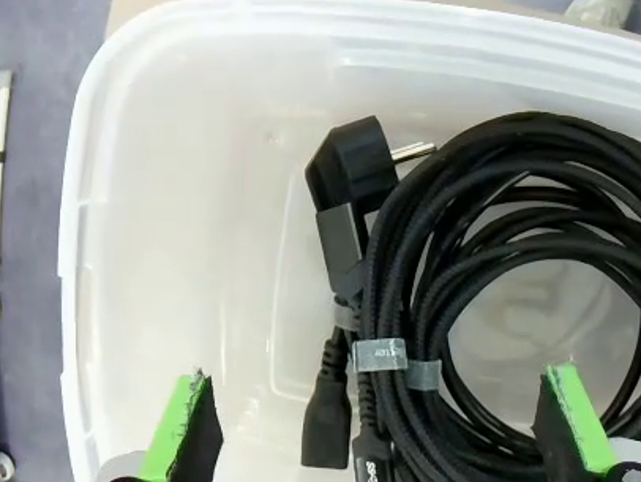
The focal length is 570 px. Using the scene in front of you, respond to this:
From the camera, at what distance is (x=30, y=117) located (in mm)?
1295

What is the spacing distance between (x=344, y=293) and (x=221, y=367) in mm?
80

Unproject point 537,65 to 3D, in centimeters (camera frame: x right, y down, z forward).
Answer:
(6.3, -5.3, 15.7)

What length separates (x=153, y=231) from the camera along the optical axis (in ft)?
0.697

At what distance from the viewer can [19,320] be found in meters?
1.380

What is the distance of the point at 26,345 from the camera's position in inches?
54.62

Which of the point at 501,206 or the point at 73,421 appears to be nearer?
the point at 73,421

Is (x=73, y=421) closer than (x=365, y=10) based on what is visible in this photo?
No

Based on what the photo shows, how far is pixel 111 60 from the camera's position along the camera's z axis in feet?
0.526

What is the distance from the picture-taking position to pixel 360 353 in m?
0.204

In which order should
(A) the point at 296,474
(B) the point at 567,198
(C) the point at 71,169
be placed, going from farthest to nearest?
(A) the point at 296,474, (B) the point at 567,198, (C) the point at 71,169

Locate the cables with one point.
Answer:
(553, 304)

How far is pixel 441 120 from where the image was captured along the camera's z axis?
0.230 meters

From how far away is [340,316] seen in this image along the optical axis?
24.4cm

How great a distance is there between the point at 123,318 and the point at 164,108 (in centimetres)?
7.6

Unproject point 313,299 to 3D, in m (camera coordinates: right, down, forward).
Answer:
(-0.003, 0.027, 0.265)

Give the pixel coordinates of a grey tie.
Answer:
[395, 361]

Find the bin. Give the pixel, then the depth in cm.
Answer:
(160, 147), 20.2 cm

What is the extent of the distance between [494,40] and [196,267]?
0.531 ft

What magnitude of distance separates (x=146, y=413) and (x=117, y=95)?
0.124m
